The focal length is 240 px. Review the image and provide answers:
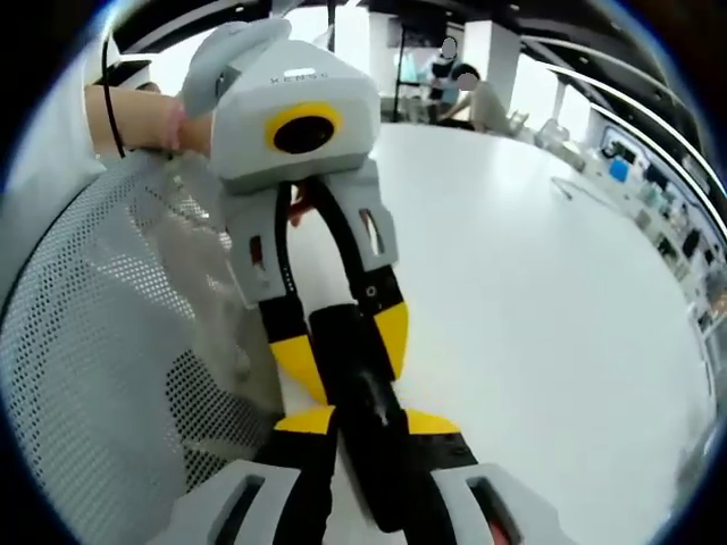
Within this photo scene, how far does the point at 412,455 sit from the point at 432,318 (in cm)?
12.2

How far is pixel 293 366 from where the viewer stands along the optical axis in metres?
0.120

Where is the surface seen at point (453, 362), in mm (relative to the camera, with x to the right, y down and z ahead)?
(62, 50, 155)

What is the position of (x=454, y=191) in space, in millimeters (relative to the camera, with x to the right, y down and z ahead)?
(134, -149, 317)

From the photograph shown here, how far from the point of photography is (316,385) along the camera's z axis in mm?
125

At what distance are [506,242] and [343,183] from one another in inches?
8.55

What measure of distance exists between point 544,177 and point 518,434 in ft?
2.083

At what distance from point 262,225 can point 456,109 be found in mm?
2395

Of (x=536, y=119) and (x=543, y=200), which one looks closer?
(x=543, y=200)

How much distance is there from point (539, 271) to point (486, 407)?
0.171 m

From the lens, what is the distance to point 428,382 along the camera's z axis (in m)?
0.146

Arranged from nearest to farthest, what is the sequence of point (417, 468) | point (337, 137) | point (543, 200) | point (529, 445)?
1. point (417, 468)
2. point (337, 137)
3. point (529, 445)
4. point (543, 200)

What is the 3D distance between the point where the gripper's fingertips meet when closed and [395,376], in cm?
1.5

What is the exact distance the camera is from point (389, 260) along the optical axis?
13.1 cm

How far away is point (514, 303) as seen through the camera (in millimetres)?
188

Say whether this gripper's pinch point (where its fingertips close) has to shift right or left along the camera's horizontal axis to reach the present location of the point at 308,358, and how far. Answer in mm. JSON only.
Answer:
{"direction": "left", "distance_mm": 41}

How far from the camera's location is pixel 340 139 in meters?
0.083

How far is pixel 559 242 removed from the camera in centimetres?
25.7

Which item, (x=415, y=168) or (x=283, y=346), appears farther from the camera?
(x=415, y=168)

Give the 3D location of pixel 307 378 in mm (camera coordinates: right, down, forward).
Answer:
(-31, 48, 122)

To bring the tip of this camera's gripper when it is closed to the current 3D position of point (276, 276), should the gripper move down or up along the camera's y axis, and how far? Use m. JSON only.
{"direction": "up", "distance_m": 0.063}

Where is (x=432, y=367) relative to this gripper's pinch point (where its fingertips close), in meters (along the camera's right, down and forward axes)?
(0.034, -0.004, 0.025)

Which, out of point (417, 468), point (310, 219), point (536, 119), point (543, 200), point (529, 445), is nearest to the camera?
point (417, 468)

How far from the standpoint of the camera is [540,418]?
0.122 meters

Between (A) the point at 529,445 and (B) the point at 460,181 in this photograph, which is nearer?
(A) the point at 529,445

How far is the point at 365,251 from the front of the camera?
128 mm

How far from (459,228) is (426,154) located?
26.6 centimetres
